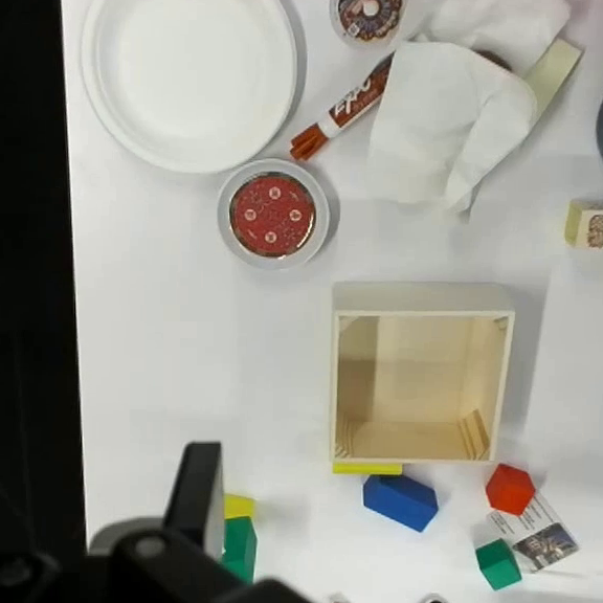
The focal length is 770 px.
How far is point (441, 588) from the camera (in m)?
0.749
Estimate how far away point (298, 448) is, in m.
0.683
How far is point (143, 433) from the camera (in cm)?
68.2
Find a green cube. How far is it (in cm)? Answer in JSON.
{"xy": [496, 563], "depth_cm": 69.7}
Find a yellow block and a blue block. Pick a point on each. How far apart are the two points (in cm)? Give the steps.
Yellow block: pixel (245, 503), depth ≈ 70.8 cm
Blue block: pixel (399, 497), depth ≈ 66.9 cm
Difference in the image plane ≈ 13.7 cm
Depth difference = 70.8 - 66.9 = 3.9 cm
Straight-line distance = √(difference in the image plane² + depth difference²) = √(13.7² + 3.9²) = 14.2 cm
